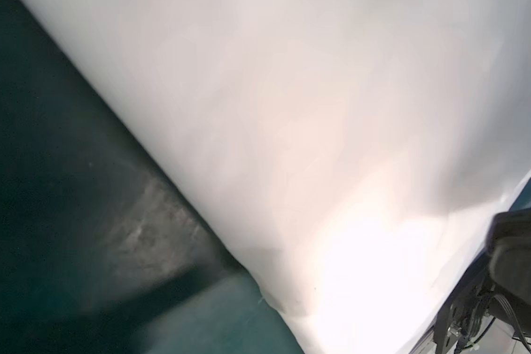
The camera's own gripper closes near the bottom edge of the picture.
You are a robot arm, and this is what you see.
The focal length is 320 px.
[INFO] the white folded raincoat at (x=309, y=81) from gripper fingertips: 0.075 metres
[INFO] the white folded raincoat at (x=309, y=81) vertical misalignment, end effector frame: up 0.071 metres
